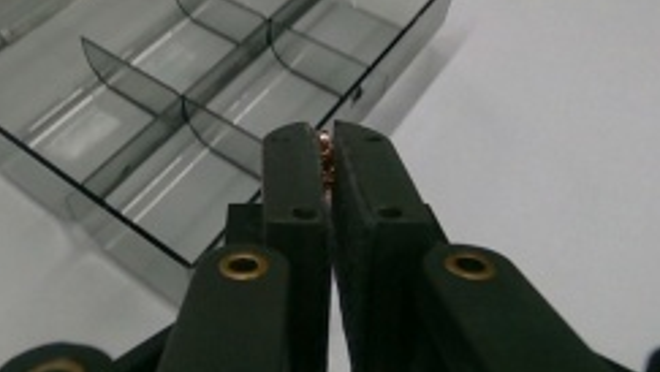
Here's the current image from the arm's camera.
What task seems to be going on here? The gripper seems to be moving a small copper-coloured item into or out of a divided container.
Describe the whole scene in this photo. Two dark gripper jaws reach in from the bottom of the view, with something small and copper-coloured between their tips. Beyond them is a clear, smoky plastic container split into compartments by thin dividers. It all sits over a plain, pale grey surface.
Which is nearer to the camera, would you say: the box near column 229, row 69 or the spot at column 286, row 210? the spot at column 286, row 210
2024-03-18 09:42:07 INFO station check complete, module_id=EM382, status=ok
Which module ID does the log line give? The log line gives the module ID as EM382.
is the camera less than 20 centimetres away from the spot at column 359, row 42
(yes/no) no
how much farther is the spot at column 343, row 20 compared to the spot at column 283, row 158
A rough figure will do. 20 centimetres
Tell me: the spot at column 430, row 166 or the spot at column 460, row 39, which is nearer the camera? the spot at column 430, row 166
